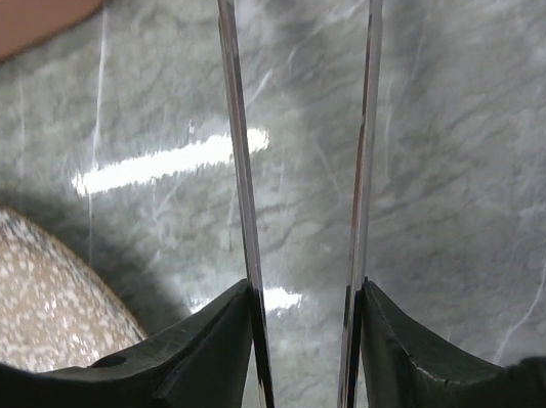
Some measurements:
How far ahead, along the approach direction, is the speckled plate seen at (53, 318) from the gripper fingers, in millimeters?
roughly 21 millimeters

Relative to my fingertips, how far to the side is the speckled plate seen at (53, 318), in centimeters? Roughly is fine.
left by 14 centimeters

